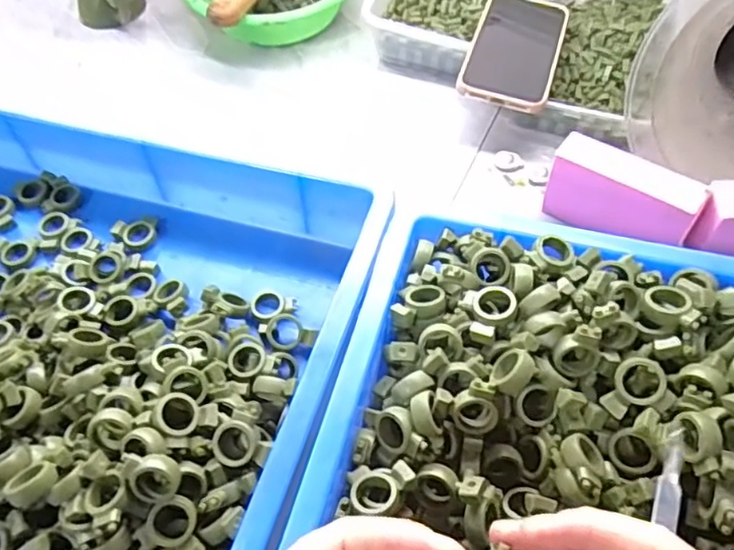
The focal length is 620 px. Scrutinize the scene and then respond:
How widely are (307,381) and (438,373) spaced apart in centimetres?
7.9

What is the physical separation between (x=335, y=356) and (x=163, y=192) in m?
0.25

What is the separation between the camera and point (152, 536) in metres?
0.35

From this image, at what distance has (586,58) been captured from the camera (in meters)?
0.61

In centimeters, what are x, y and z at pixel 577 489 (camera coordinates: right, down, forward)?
(11.6, 11.8, 34.8)

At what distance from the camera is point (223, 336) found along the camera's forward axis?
0.45m

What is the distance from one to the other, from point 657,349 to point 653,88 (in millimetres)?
228

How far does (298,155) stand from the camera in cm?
65.1

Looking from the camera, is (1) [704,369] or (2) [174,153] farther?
(2) [174,153]

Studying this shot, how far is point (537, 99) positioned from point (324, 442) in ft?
1.15

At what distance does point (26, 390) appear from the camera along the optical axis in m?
0.39

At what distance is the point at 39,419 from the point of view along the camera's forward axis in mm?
397

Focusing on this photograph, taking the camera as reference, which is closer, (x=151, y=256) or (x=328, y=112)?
(x=151, y=256)

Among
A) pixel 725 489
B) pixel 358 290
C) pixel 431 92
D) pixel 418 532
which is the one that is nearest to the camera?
pixel 418 532

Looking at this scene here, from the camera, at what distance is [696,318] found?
369mm

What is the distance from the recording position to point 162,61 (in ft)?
2.21

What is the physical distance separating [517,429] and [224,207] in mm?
296

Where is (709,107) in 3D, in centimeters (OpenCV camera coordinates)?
(29.1, -14.3, 53.6)

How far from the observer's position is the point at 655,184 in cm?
46.8

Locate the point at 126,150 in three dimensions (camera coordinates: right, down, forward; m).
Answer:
(-0.199, -0.103, 0.506)

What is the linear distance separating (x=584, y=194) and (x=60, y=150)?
44.7 centimetres

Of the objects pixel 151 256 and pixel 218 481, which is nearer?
pixel 218 481

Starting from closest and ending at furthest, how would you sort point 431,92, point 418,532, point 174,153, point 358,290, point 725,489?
1. point 418,532
2. point 725,489
3. point 358,290
4. point 174,153
5. point 431,92
